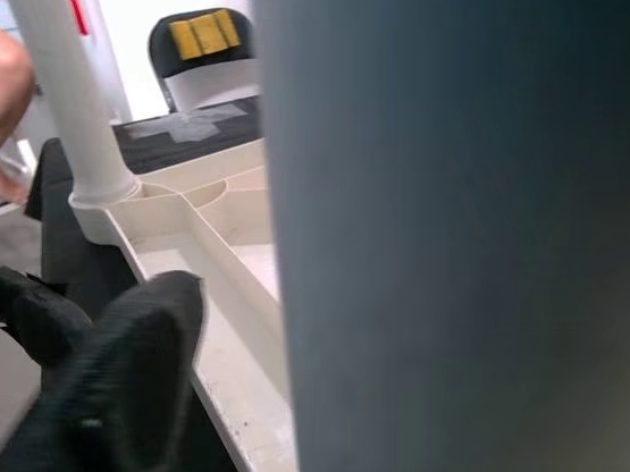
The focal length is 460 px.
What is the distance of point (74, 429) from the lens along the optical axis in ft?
0.203

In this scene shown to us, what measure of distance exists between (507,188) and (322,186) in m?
0.023

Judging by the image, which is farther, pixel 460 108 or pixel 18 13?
pixel 18 13

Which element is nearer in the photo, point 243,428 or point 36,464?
point 36,464

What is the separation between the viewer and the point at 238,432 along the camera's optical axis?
0.174m

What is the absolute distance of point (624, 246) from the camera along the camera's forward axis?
0.048 metres

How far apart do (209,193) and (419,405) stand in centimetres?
29.6

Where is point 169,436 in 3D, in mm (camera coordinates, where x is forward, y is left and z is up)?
(75, 24, -33)

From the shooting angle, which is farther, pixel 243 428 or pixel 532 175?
pixel 243 428

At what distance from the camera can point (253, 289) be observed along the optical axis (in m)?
0.235

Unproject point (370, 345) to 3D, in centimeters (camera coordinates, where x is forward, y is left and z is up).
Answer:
(6.4, -0.8, -1.5)

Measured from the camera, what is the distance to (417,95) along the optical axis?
0.155 feet

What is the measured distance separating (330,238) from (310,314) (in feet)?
0.048

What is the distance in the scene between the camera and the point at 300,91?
2.43 inches

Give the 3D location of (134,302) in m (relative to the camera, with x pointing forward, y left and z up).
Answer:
(0.082, 0.032, -0.012)

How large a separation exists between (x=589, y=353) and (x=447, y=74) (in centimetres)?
3.6

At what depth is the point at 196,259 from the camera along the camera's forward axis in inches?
11.26

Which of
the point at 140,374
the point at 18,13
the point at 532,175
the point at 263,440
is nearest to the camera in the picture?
the point at 532,175

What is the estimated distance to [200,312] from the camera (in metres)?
0.093

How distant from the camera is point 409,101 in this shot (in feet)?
0.157

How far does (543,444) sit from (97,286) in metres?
0.282

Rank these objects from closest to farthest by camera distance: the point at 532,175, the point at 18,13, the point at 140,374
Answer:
the point at 532,175 < the point at 140,374 < the point at 18,13

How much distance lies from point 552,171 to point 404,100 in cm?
1.6
